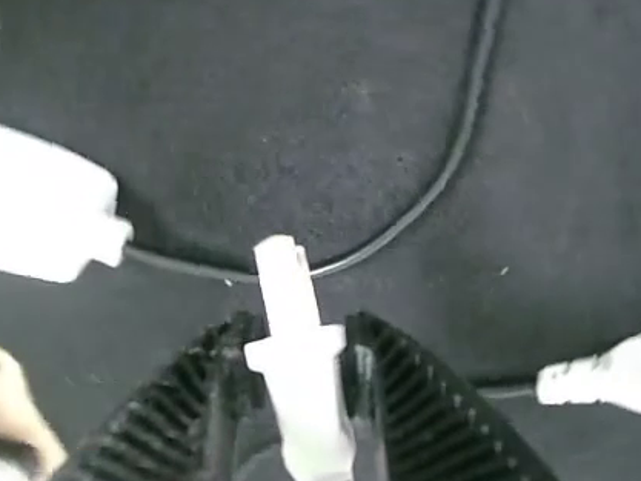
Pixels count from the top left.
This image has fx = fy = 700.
How far is the surface at (145, 228) from me, looking through this camera? 7.2 in.
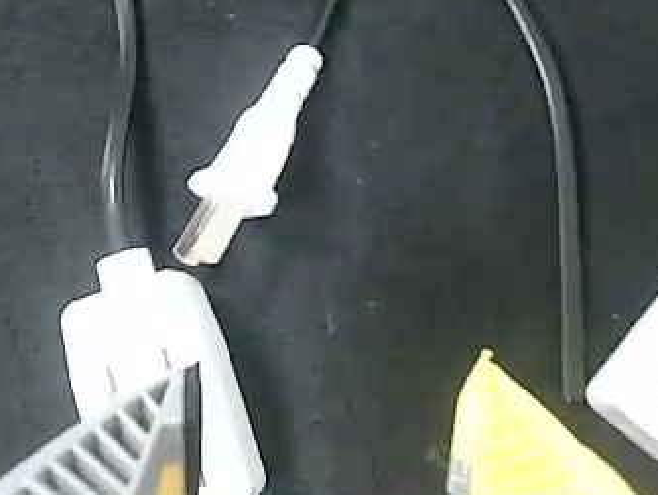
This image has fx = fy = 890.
How far is the loose plug seen at (253, 156) from me, looking through this camera? 7.2 in.
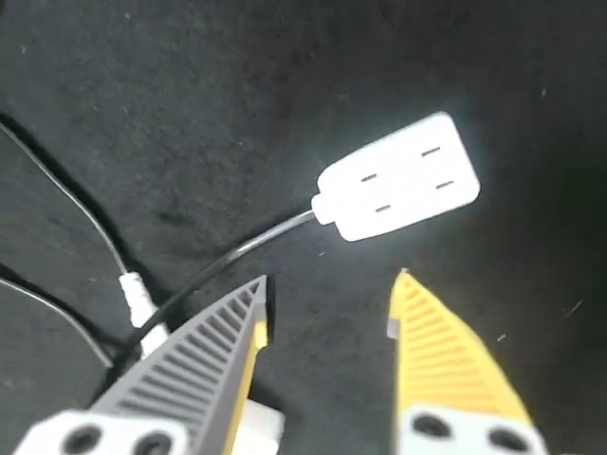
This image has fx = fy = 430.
How far is the surface at (128, 52) from me, looking through this camera? 6.8 in.
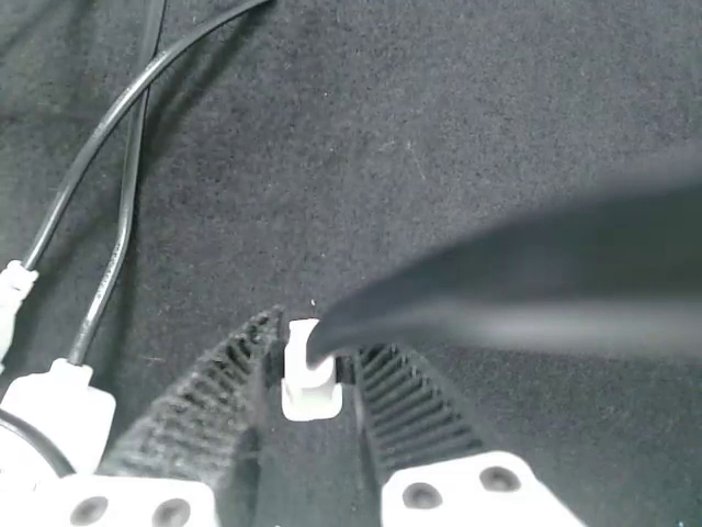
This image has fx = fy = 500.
How far is the surface at (530, 460) from me, looking through this camera? 6.2 in.
